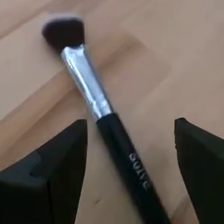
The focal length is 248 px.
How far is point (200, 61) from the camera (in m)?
0.160
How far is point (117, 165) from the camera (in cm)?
11.6
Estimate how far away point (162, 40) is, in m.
0.165
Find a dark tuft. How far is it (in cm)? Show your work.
Position in the image: (63, 29)
Endpoints: (46, 40), (83, 25)
Span in pixels = sqrt((83 - 46)**2 + (40 - 25)**2) = 40 px
True span ~ 2.4 cm
Depth = focal length * true span / span in pixels = 248 * 2.4 / 40 = 14.9 cm
